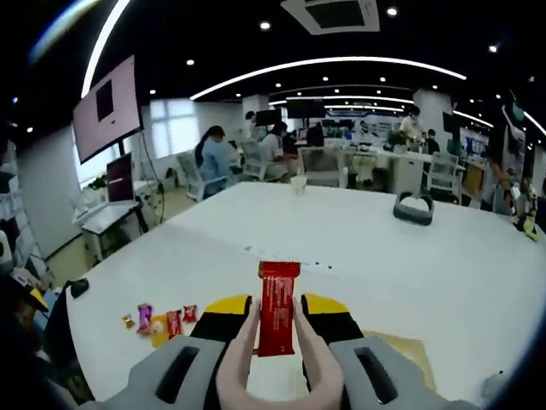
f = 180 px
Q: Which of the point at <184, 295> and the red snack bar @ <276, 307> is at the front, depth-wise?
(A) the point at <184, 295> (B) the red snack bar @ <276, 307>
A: (B) the red snack bar @ <276, 307>
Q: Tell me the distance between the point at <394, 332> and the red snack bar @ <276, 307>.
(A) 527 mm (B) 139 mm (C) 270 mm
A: (C) 270 mm
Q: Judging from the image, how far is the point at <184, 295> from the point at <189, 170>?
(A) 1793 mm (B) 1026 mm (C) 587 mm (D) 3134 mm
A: (A) 1793 mm
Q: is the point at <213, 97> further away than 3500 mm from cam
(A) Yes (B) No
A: (A) Yes
